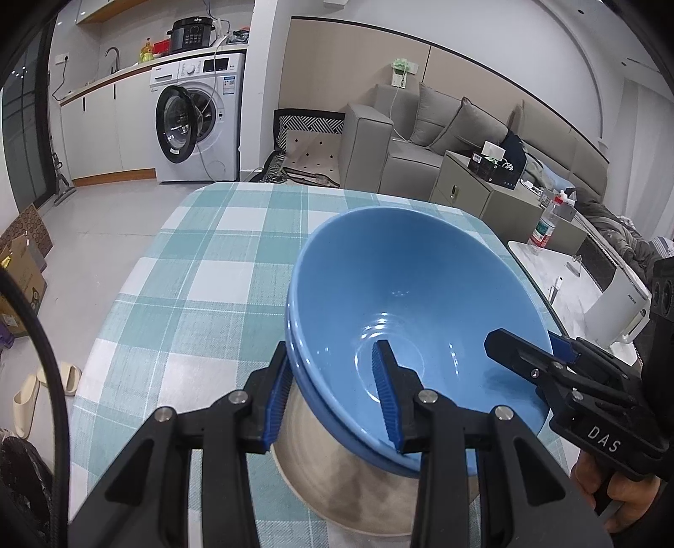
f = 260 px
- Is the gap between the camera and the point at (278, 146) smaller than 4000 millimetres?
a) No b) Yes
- b) Yes
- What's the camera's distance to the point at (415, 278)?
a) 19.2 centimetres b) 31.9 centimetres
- a) 19.2 centimetres
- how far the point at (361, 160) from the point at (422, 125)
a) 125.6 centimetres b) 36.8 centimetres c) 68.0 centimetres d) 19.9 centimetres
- c) 68.0 centimetres
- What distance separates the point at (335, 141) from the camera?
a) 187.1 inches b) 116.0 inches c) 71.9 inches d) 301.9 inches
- c) 71.9 inches
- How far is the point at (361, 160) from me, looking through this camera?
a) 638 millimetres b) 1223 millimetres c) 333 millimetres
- b) 1223 millimetres
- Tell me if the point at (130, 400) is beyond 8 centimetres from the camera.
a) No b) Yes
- b) Yes
